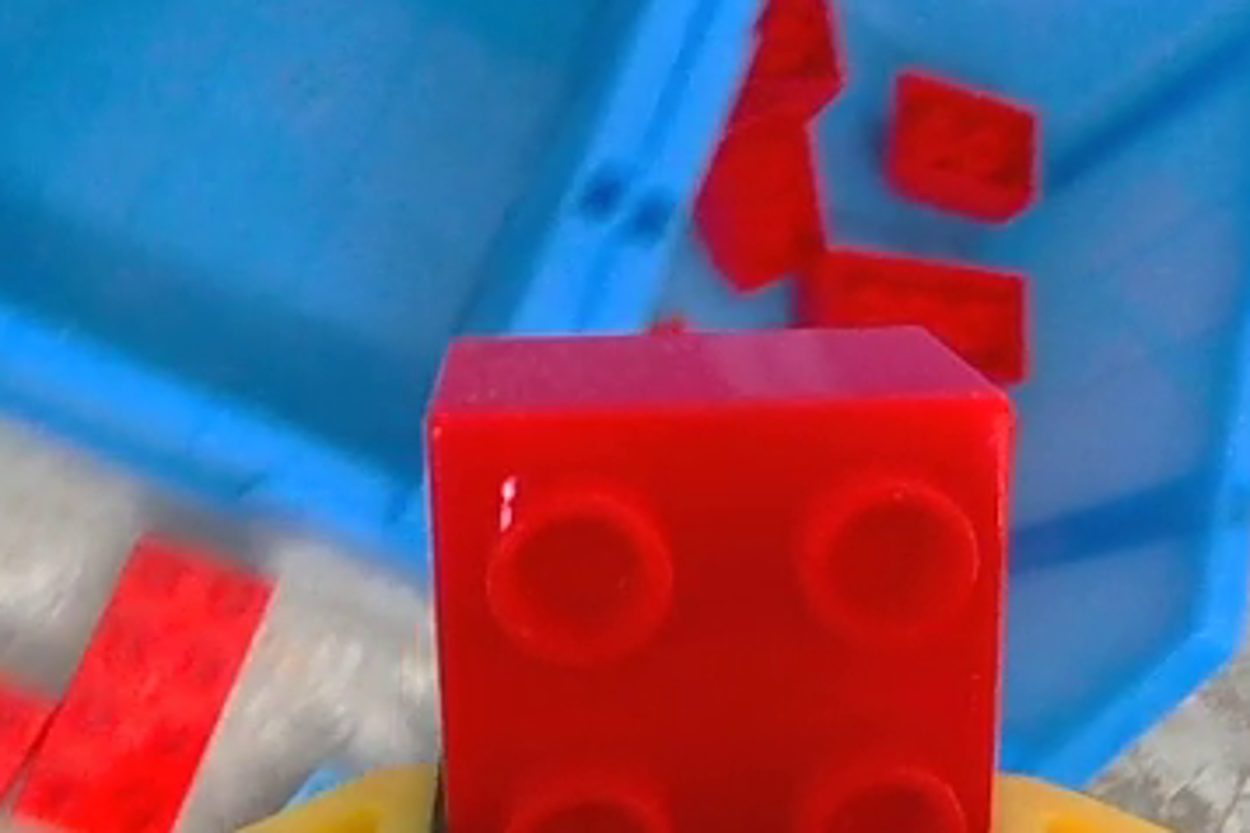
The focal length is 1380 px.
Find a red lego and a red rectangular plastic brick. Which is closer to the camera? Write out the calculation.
Red lego: pixel (723, 551), depth ~ 7.1 cm
Red rectangular plastic brick: pixel (856, 288), depth ~ 37.5 cm
Compare the depths: 7.1 < 37.5
Answer: red lego
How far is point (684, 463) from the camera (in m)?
0.070
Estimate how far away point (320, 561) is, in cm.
33.2
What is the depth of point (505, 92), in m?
0.383
